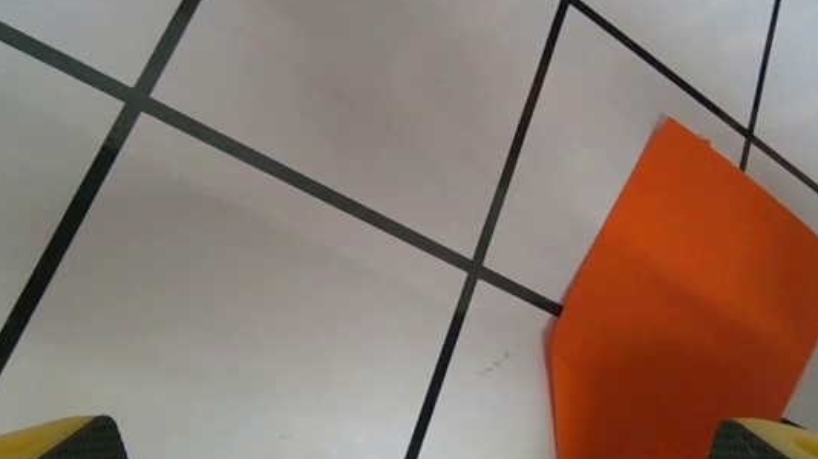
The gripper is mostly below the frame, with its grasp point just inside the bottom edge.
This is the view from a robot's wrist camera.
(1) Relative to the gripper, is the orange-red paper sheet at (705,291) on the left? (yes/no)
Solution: No.
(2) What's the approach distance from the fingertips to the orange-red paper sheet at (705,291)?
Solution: Roughly 11.7 cm.
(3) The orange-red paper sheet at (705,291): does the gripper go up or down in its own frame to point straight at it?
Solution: Down.
